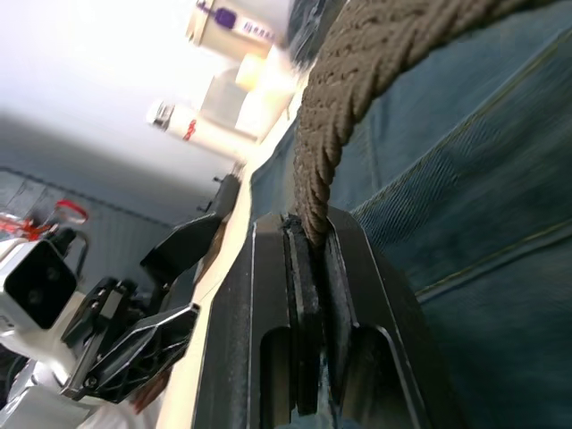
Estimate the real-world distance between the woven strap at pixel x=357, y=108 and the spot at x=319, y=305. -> About 1.4 inches
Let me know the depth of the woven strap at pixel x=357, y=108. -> About 2.5 inches
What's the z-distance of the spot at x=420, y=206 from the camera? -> About 6.6 inches
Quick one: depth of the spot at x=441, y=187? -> About 6.3 inches
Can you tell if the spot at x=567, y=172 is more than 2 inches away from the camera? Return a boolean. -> True
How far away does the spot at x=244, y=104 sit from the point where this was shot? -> About 29.0 inches
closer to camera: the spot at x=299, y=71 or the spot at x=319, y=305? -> The spot at x=319, y=305
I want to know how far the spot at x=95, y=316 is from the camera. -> About 7.5 inches
